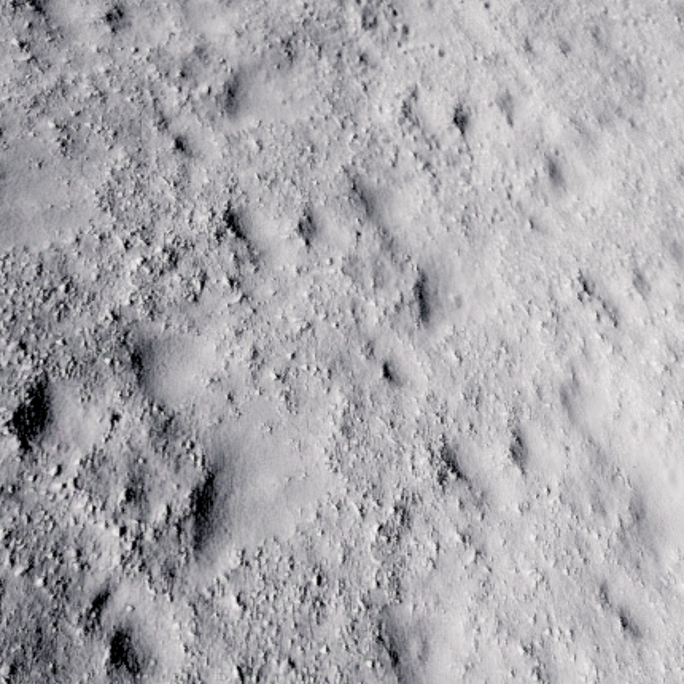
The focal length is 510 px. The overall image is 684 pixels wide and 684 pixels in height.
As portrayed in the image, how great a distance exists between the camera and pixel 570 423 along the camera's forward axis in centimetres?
749

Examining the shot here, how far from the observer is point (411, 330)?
709cm

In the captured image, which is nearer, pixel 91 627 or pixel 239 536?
pixel 91 627

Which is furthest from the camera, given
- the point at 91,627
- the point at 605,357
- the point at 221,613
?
the point at 605,357

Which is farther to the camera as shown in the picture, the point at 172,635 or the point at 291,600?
the point at 291,600

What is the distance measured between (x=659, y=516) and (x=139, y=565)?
266 inches

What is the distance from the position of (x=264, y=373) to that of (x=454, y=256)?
143 inches

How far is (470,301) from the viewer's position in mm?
7673

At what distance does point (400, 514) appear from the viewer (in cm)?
605

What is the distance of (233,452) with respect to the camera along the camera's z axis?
18.0 feet

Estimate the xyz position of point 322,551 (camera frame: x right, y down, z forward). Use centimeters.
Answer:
(-24, 222, 552)

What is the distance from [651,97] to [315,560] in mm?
11831

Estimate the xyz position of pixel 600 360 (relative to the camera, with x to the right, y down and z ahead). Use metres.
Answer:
(3.91, 0.26, 8.16)

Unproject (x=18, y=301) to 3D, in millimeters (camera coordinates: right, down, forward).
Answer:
(-3400, -430, 5053)

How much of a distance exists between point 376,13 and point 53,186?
23.3 ft

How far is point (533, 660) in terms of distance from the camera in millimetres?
6010

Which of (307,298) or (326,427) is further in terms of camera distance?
(307,298)

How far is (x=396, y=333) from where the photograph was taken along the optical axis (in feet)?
22.9

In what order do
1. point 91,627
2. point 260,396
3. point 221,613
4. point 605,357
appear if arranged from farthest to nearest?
point 605,357 > point 260,396 > point 221,613 > point 91,627

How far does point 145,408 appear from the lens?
17.3 ft

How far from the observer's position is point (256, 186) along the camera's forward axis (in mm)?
6905

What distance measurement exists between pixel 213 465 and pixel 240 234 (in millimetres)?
2952

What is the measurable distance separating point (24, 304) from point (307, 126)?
4846 mm
